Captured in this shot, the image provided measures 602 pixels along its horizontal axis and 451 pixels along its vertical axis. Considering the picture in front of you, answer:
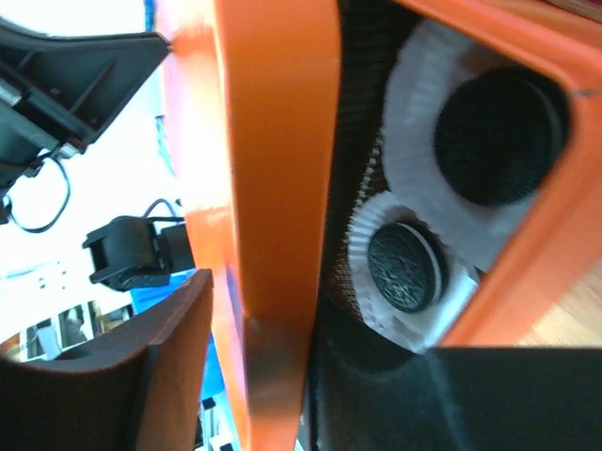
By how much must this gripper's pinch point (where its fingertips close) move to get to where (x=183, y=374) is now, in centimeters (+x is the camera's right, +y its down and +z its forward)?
(-1.1, 1.8, -5.0)

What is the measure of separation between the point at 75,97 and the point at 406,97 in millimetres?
215

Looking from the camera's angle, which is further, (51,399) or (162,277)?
(162,277)

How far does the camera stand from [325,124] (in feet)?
0.220

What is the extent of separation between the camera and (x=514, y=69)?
0.462ft

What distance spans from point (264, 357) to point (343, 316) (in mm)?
24

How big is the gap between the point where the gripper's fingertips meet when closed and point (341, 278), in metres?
0.123

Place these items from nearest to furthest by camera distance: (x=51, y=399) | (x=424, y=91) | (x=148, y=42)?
1. (x=51, y=399)
2. (x=424, y=91)
3. (x=148, y=42)

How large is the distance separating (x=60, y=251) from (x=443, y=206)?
81.3cm

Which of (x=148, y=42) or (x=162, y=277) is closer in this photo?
(x=148, y=42)

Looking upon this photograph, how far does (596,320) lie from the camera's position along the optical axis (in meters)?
0.144

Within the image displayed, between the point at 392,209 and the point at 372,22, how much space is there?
91mm

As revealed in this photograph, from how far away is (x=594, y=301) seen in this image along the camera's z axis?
0.469 feet

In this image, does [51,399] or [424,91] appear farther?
[424,91]

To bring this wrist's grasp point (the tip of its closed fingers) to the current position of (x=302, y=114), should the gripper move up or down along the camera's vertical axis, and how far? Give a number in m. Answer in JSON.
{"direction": "up", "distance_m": 0.036}

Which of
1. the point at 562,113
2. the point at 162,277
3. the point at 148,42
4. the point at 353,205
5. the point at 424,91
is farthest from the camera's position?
the point at 162,277

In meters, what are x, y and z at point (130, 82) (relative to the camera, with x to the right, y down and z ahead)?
(-0.119, -0.100, 0.271)

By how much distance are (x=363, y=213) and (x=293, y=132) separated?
6.69 inches

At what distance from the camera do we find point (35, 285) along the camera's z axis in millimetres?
455

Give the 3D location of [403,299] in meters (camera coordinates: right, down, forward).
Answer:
(0.053, 0.038, 0.214)

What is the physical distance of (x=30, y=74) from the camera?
0.243 m

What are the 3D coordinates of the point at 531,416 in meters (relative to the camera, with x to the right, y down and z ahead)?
(0.017, 0.014, 0.032)

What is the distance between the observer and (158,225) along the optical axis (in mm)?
513

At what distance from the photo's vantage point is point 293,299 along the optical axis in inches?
3.65

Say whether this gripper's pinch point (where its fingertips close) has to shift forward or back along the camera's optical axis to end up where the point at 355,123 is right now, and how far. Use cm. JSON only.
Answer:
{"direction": "forward", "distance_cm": 7.1}

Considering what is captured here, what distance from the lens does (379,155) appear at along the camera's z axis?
21.2cm

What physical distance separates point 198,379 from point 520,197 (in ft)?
0.415
